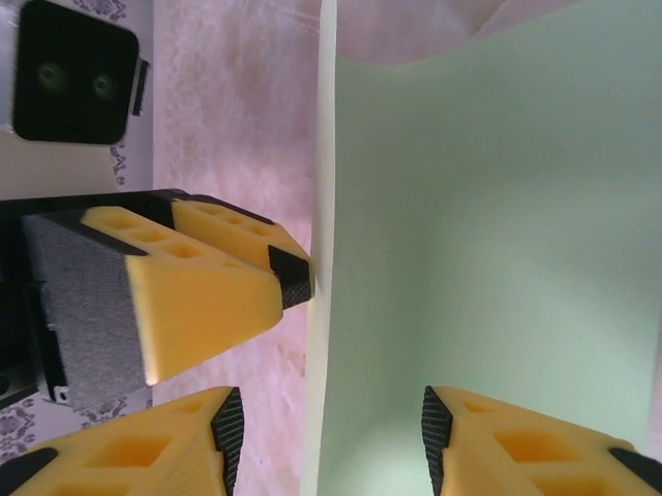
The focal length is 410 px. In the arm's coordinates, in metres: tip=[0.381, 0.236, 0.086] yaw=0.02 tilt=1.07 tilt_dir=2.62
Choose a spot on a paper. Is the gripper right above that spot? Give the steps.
Paper: pixel (498, 237)
Spot straight below the gripper: (521, 361)
Error right in the picture ≈ -0.008 m
Error up in the picture ≈ 0.041 m
Picture right, in the arm's axes = (cos(yaw), sin(yaw)) = (cos(0.02), sin(0.02)) = (1.000, 0.020)
Picture up, in the arm's axes = (-sin(yaw), cos(yaw)) = (-0.020, 1.000)
Move = error right × picture right + error up × picture up = -0.008 × (1.000, 0.020) + 0.041 × (-0.020, 1.000) = (-0.009, 0.041) m
Goal = tip + move = (0.381, 0.236) + (-0.009, 0.041) = (0.372, 0.277) m
Distance to move = √((-0.009)² + 0.041²) = 0.042 m
Lined up (within 0.02 m)? 0.042 ≥ 0.02, so no
